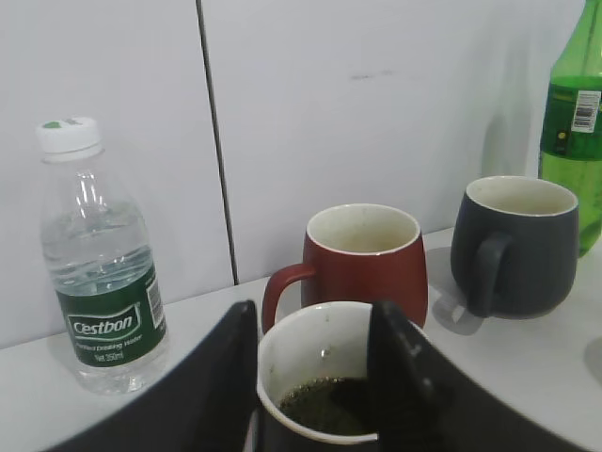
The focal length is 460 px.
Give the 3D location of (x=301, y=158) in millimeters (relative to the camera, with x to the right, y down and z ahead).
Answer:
(0, -45, 400)

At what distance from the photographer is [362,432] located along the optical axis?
0.200 m

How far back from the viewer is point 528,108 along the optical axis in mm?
488

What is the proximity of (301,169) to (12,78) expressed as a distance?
0.715ft

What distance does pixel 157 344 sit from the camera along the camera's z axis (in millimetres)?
307

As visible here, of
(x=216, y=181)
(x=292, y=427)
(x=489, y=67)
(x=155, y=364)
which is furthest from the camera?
(x=489, y=67)

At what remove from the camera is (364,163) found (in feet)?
1.410

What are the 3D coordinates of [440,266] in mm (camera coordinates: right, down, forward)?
(127, 52, 421)

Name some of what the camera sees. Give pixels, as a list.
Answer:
- water bottle (99,265)

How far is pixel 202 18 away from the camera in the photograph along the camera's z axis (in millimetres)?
327

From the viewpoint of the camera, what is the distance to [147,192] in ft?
1.168

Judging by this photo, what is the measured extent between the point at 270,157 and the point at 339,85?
8.4 centimetres

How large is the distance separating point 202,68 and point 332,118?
118mm

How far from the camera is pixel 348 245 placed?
0.354 metres

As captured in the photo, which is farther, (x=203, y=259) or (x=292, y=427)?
(x=203, y=259)

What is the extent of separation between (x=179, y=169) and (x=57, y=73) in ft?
0.335

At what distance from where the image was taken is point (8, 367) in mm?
335

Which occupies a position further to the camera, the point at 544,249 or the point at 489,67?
the point at 489,67
